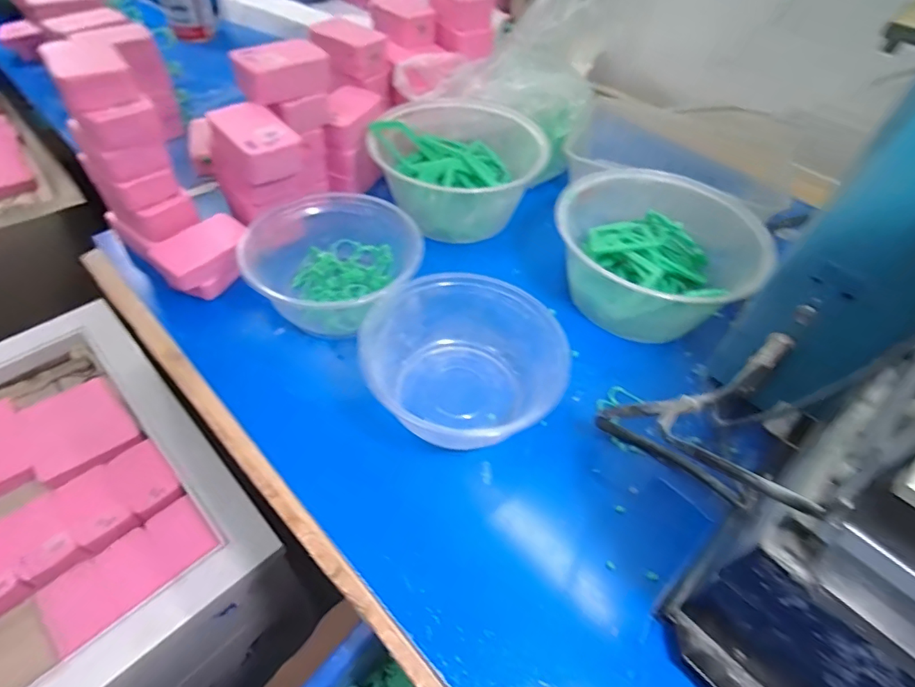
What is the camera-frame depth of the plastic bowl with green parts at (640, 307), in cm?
42.9
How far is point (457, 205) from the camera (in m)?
0.472
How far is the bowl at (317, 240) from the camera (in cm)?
40.9
